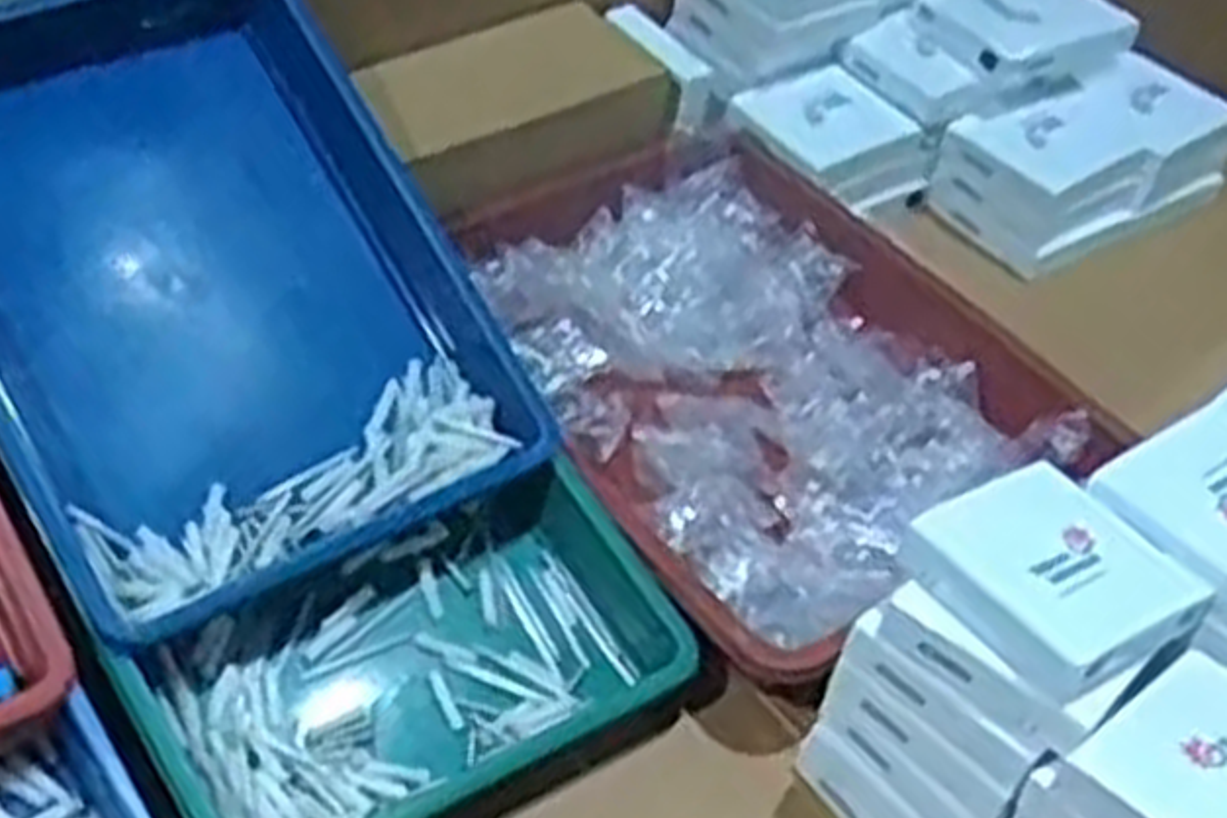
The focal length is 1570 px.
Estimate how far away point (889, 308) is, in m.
0.811
